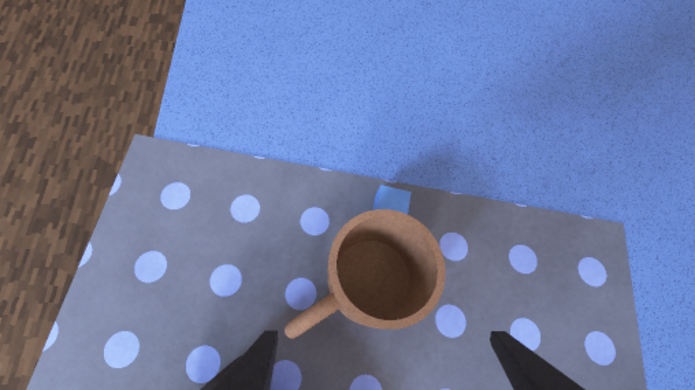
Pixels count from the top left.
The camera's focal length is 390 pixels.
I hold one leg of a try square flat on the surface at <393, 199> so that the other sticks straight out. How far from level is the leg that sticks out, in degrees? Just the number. 90
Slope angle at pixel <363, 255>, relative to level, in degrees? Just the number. 0
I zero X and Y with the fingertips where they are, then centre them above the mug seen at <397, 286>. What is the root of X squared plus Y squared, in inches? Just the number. 2
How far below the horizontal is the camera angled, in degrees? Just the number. 69
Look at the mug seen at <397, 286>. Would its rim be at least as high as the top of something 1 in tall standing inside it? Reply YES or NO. YES
